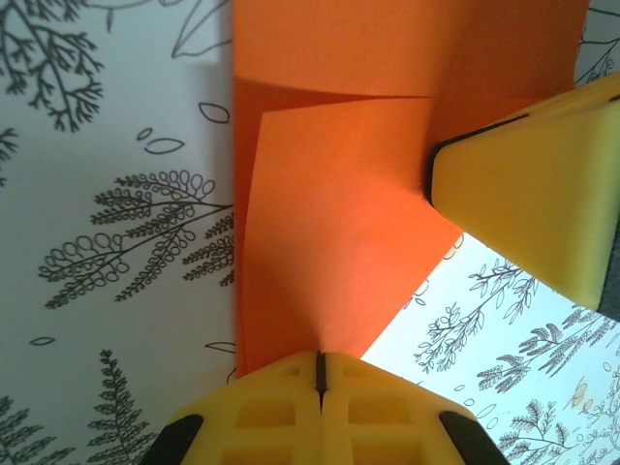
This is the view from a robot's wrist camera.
In this picture, how far from the camera is pixel (368, 387)? Around 2.8 inches.
Estimate, in the real 3D scene, the distance from pixel (23, 357) to pixel (215, 17). Looks like 2.6 inches.
Estimate how far from the lens pixel (110, 177) is. Close to 2.4 inches.
Work out how far pixel (296, 151) is from the camera's viewpoint. Somewhere near 2.9 inches.
